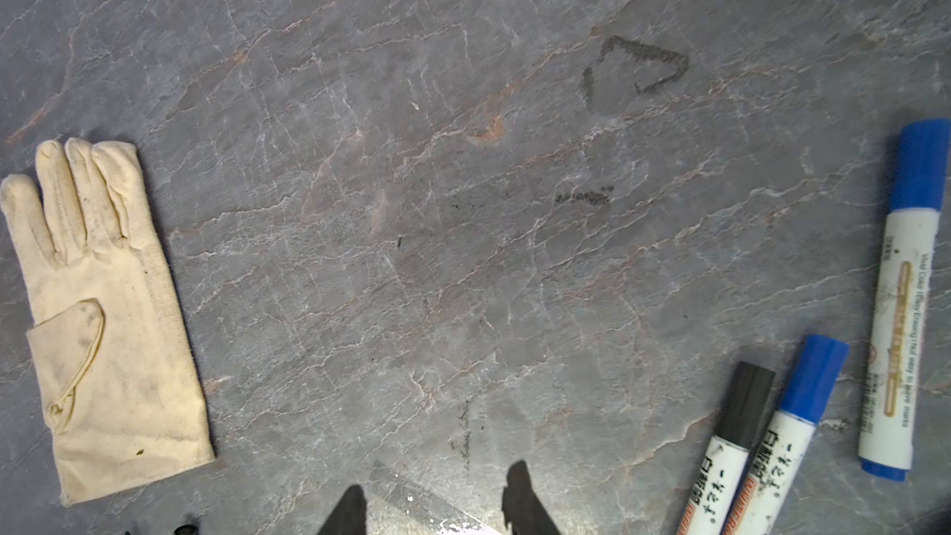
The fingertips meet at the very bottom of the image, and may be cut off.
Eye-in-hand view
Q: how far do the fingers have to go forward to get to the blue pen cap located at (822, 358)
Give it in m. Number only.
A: 0.064
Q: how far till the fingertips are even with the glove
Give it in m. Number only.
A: 0.168
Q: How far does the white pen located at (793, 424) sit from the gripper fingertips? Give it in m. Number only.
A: 0.162
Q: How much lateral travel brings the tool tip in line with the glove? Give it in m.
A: left 0.236
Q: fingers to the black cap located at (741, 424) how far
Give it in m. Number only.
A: 0.149
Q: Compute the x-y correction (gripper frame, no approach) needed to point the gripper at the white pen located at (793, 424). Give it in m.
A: right 0.150 and down 0.029
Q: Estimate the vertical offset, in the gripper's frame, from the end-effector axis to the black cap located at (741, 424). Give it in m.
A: down 0.034
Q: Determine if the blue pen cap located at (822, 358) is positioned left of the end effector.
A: No
